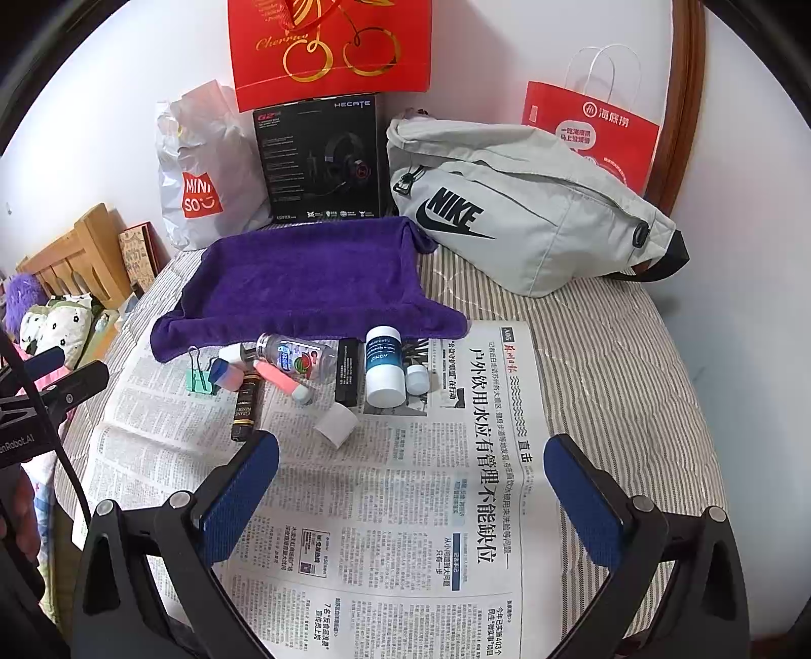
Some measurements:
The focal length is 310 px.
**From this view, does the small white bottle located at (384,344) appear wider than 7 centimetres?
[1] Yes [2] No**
[2]

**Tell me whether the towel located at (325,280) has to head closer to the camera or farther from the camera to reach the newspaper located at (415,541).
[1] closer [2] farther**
[1]

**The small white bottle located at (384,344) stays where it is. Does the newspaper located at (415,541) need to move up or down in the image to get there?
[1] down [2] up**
[2]

